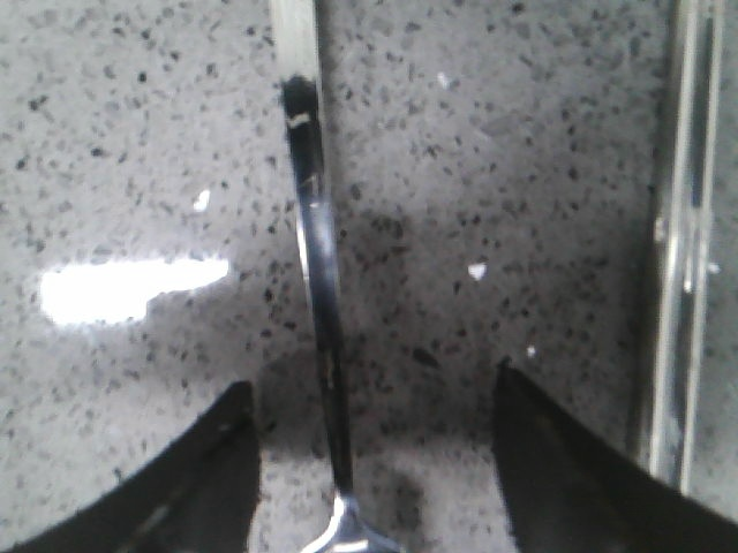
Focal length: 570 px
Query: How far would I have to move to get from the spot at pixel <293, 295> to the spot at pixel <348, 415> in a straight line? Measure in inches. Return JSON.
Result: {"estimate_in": 1.2}
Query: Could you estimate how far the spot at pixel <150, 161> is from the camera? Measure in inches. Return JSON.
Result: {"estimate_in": 4.5}
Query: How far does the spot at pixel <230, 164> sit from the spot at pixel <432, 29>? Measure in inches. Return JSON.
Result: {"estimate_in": 1.9}
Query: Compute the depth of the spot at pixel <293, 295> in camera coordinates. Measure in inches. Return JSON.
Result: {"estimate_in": 4.7}
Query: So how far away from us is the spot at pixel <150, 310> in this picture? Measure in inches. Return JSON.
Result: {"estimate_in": 4.8}
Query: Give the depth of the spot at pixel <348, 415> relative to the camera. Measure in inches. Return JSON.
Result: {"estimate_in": 5.0}
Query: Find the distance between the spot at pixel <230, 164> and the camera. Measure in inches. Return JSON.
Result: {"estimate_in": 4.5}
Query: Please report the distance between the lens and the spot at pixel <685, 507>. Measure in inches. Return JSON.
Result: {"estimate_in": 2.7}
